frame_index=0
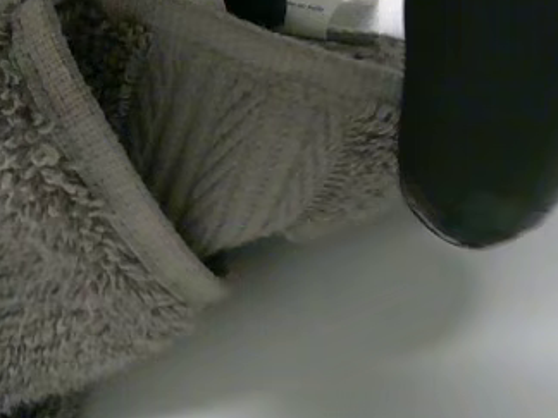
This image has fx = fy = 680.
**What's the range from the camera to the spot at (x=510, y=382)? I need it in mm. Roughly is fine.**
175 millimeters.

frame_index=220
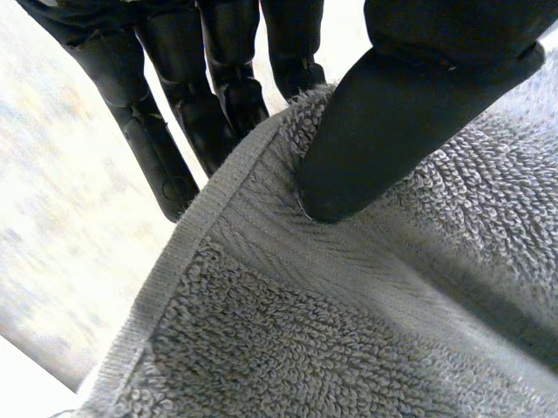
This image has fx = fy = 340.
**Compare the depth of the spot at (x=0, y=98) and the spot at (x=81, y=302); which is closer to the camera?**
The spot at (x=0, y=98).

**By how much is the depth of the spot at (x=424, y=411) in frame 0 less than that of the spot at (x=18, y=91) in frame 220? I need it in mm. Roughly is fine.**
326 millimeters.

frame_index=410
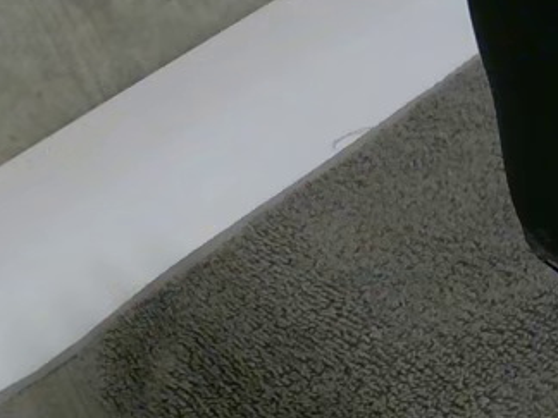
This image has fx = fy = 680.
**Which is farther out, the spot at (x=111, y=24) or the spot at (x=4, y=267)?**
The spot at (x=111, y=24).

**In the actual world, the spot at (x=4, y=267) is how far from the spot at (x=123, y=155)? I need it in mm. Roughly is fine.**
128 millimeters.

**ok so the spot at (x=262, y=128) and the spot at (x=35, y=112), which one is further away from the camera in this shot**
The spot at (x=35, y=112).

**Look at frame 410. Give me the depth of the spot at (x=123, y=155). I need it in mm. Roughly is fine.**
510 millimeters.

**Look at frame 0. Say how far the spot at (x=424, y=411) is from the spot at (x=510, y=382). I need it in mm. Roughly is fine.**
22 millimeters.

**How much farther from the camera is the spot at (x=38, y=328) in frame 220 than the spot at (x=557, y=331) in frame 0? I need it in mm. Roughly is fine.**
411 millimeters.

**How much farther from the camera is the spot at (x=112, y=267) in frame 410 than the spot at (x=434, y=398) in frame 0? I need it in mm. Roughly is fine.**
209 millimeters.

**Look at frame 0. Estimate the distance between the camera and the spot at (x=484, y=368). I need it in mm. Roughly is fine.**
178 millimeters.

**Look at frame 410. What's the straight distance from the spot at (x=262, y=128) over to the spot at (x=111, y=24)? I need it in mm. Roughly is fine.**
241 millimeters.

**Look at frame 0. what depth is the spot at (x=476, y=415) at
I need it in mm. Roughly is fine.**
172 millimeters.

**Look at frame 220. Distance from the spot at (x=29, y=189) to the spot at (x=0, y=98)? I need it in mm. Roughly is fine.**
136 millimeters.

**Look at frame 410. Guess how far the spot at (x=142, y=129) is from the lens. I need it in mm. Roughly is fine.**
539 millimeters.

